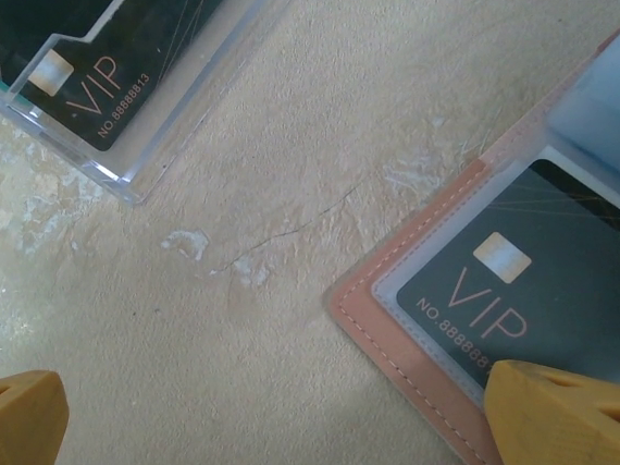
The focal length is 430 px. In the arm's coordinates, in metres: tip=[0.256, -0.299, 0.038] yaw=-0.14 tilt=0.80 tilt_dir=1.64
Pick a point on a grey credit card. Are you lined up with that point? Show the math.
Grey credit card: pixel (522, 286)
Where the gripper would land, going straight down: (288, 381)
Gap right in the image: about 0.059 m
Gap up in the image: about 0.023 m
Image right, in the arm's axes = (cos(yaw), sin(yaw)) = (cos(-0.14), sin(-0.14)) = (0.990, -0.140)
Image up, in the arm's axes = (-sin(yaw), cos(yaw)) = (0.140, 0.990)
Move = gap right * image right + gap up * image up = 0.059 * (0.990, -0.140) + 0.023 * (0.140, 0.990) = (0.062, 0.015) m
Target = tip + move = (0.256, -0.299) + (0.062, 0.015) = (0.318, -0.284) m
Length of the move = sqrt(0.062^2 + 0.015^2) = 0.064 m
Lined up (within 0.02 m)? 0.064 >= 0.02, so no
